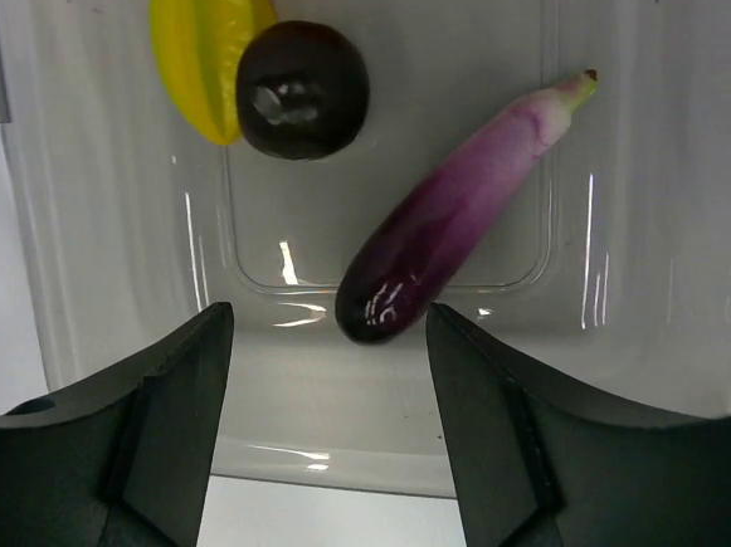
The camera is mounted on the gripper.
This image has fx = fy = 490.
**Question:** Starting from the middle of the photo, should the arm slide right or left to touch the starfruit?
**Answer:** left

**Question:** Which half of a mirrored copy of this photo contains the starfruit, right or left?
**Answer:** right

**Question:** Poking the purple eggplant so it drifts toward the dark purple fruit at 301,81: right or left side, as the camera sees it?
**Answer:** right

**Question:** In a mirror-image copy of this photo, is the dark purple fruit at 301,81 to the right or left of the purple eggplant?
**Answer:** right

